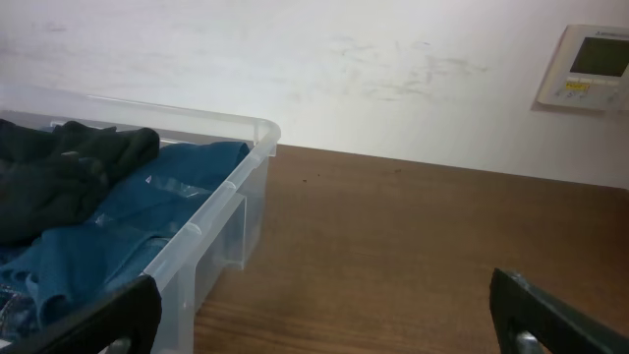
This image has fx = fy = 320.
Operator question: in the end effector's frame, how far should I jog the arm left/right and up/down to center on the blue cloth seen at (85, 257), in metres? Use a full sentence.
Move the gripper 0.15 m to the left and 0.06 m down.
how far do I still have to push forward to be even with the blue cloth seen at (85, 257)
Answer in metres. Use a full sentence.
The blue cloth seen at (85, 257) lies ahead of the gripper tips, along the gripper axis, by 0.09 m.
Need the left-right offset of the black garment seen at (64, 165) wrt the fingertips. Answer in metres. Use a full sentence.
The side-to-side move that centers the gripper on the black garment seen at (64, 165) is 0.19 m to the left.
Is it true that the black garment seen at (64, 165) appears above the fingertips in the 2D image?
Yes.
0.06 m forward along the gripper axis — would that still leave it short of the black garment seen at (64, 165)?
Yes
